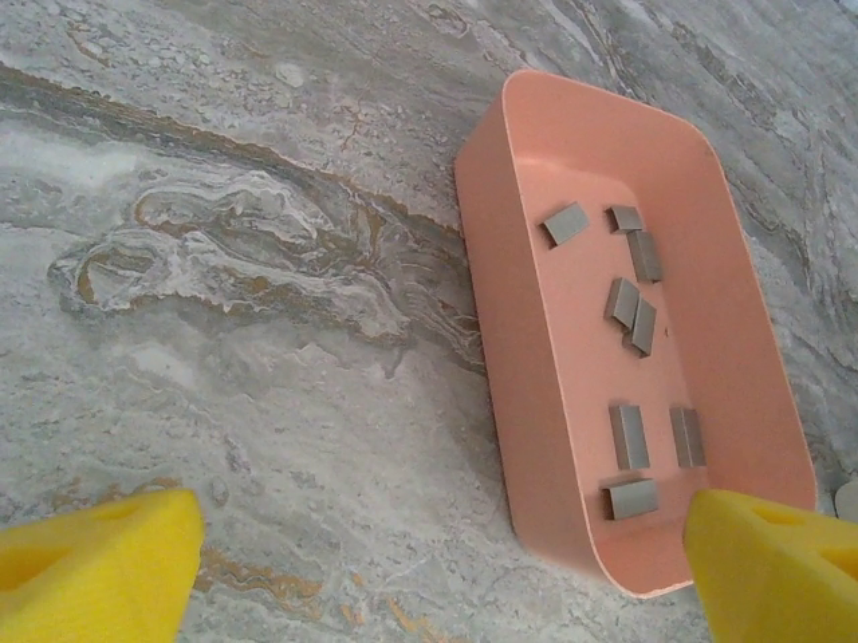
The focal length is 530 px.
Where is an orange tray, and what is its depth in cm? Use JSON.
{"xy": [558, 141], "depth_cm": 23.4}
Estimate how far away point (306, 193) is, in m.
0.182
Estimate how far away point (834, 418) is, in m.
0.321
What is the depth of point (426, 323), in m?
0.192
